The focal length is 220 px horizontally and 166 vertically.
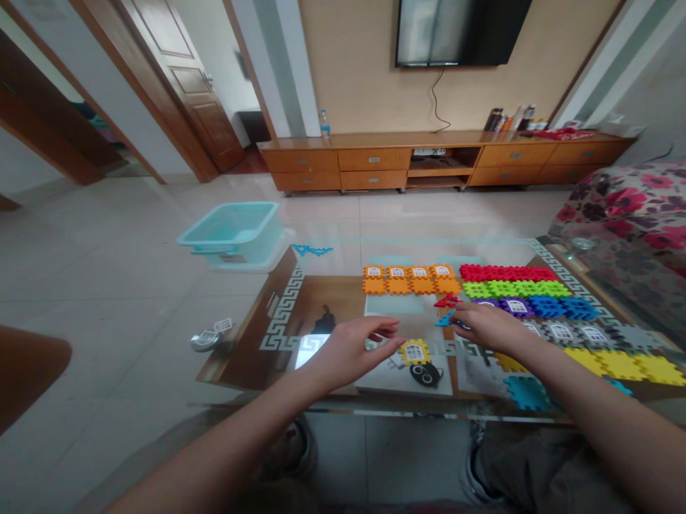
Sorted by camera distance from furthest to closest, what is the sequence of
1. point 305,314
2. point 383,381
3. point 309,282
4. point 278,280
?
1. point 309,282
2. point 305,314
3. point 278,280
4. point 383,381

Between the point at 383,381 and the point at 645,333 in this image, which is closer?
the point at 645,333

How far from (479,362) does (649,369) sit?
0.367m

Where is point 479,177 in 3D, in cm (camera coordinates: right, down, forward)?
(104.6, -79.7, 158.8)

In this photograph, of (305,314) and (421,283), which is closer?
(421,283)

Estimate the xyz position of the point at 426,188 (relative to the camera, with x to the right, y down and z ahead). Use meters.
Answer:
(0.707, -0.758, 1.793)

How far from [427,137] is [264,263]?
188.4cm

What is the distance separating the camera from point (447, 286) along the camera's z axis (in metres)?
0.485

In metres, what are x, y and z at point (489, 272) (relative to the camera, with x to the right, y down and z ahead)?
(0.355, 0.050, 0.499)

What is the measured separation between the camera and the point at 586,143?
4.145 ft

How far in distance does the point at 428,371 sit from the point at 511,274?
0.359m

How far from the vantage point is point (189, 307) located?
3.888 feet

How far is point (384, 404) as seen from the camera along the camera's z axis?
649 millimetres

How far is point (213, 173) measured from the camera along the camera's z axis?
2.434 m

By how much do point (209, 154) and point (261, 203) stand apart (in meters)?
2.260

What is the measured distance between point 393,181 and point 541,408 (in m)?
1.781

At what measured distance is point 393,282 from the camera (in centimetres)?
51.3

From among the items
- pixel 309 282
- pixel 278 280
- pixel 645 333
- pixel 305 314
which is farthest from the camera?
pixel 309 282

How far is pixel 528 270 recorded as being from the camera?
1.600 ft

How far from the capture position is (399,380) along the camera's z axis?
530mm

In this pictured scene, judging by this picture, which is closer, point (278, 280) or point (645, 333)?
point (645, 333)

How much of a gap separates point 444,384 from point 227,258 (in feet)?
2.164

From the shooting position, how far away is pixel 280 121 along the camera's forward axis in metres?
1.692
